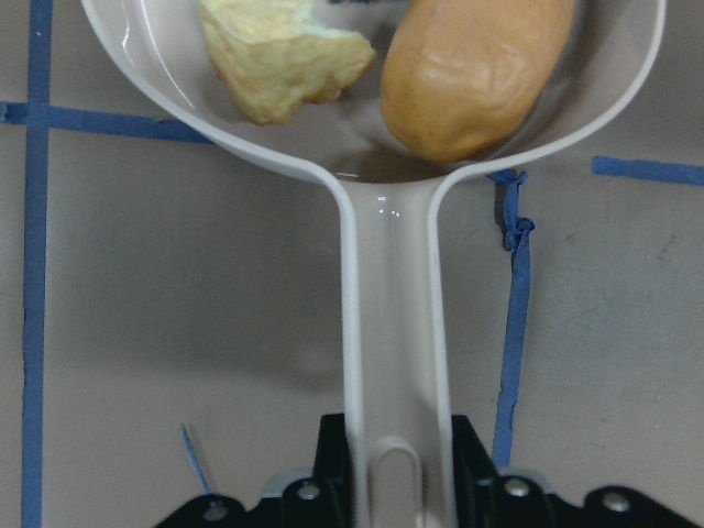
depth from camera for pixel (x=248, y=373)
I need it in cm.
~25cm
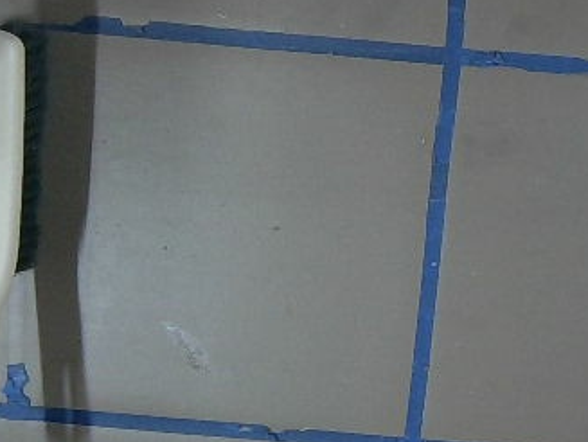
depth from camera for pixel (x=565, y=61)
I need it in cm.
~46cm
